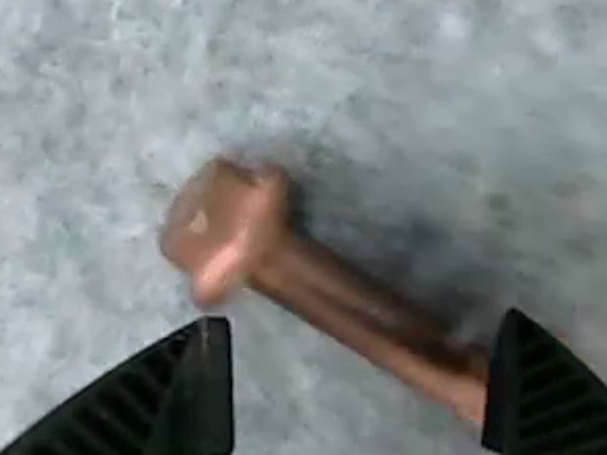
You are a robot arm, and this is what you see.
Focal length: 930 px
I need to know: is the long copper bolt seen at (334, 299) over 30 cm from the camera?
no
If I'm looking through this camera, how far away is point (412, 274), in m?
Point (412, 274) sits about 0.131 m away.
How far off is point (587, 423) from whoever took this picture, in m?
It's roughly 0.104 m from the lens.
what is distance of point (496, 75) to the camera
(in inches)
Point (496, 75) sits about 4.6 in away.
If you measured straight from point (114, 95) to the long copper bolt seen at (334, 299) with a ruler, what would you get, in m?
Close to 0.039 m.
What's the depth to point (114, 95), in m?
It's roughly 0.118 m from the lens.
